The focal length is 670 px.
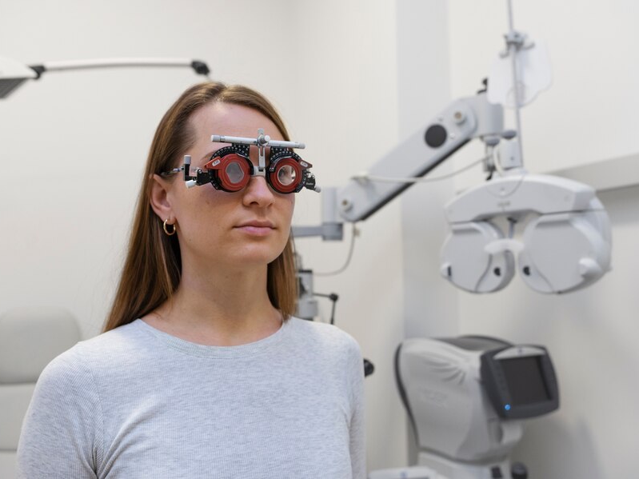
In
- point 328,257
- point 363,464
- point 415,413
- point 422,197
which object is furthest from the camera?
point 328,257

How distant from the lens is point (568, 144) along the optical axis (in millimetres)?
1965

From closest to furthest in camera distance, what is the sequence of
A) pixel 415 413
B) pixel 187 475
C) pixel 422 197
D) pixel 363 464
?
pixel 187 475, pixel 363 464, pixel 415 413, pixel 422 197

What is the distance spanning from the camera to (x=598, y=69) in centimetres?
187

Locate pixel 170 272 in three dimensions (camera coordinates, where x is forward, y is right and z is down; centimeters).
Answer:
(92, -20, 4)

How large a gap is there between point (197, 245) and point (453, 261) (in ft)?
3.42

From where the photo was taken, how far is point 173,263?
922 millimetres

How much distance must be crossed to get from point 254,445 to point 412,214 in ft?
5.59

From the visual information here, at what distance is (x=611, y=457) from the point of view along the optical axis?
1798 millimetres

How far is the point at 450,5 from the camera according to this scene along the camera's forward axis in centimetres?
251

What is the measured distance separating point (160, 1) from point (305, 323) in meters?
2.40

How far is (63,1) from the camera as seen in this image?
9.16 feet

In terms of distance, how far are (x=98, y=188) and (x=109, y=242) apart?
9.1 inches

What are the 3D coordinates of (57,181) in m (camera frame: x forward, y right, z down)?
(2.73, -1.06, -0.24)

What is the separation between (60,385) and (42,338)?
1792mm

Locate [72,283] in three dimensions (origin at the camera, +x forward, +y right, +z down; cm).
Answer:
(274, -101, 18)

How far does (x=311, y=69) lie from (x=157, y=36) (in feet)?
2.30

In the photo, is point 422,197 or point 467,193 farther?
point 422,197

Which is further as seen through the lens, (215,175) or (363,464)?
(363,464)

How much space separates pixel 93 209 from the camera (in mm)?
2791

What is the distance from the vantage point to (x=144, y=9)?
294cm

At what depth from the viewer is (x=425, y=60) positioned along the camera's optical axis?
97.1 inches

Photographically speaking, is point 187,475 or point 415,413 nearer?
point 187,475
